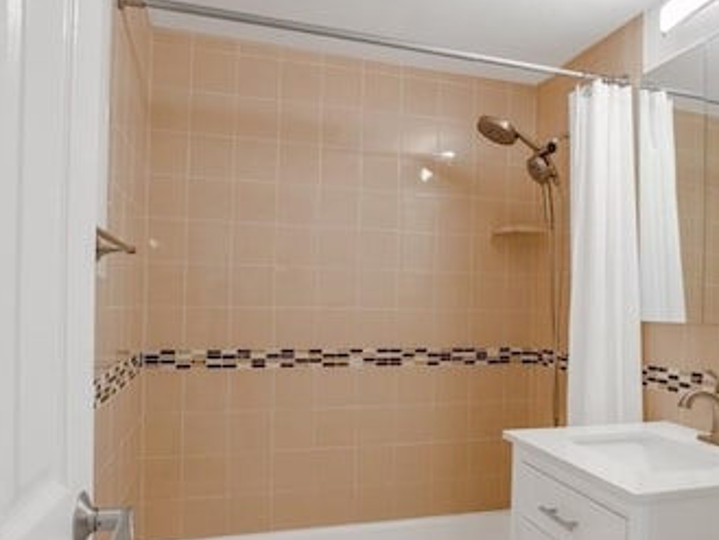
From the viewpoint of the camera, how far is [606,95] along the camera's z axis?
6.21 ft

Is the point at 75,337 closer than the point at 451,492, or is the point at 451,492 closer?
the point at 75,337

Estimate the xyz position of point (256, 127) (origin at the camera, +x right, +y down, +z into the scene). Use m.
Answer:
(-0.38, -0.56, 2.57)

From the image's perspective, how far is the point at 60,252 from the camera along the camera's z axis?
0.73 meters

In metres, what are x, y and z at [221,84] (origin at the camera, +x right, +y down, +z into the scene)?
(-0.51, -0.72, 2.56)

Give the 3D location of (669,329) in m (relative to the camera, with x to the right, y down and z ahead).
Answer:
(1.02, 0.19, 1.80)

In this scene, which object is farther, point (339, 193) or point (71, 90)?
point (339, 193)

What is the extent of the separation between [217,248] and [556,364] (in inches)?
55.4

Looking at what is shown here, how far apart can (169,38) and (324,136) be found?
2.16 feet

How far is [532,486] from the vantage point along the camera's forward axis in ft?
4.89

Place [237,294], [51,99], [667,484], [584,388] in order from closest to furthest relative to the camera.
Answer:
[51,99] < [667,484] < [584,388] < [237,294]

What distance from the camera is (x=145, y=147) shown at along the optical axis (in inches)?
94.8

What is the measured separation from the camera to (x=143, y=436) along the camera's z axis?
95.5 inches

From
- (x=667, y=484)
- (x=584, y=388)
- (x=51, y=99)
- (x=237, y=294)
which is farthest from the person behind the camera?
(x=237, y=294)

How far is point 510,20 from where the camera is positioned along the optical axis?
7.15 ft

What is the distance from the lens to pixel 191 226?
2.51 meters

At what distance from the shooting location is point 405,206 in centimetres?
265

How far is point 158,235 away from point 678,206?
1.90 meters

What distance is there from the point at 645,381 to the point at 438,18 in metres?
1.50

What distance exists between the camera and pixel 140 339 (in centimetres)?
241

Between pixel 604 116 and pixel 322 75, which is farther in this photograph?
pixel 322 75

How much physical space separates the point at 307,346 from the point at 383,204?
681 mm

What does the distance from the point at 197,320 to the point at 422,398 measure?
0.97m
